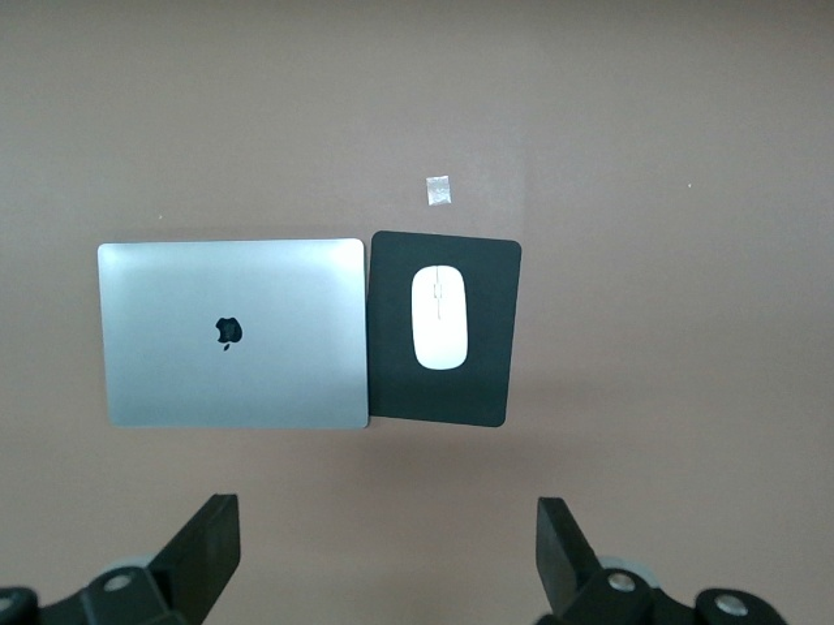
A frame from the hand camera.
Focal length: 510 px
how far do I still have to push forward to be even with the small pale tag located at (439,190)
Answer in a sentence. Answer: The along-axis distance from the fingertips to the small pale tag located at (439,190) works out to 39.4 centimeters.
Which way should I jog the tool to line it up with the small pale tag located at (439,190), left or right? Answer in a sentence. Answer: Relative to the gripper, the small pale tag located at (439,190) is on the right.
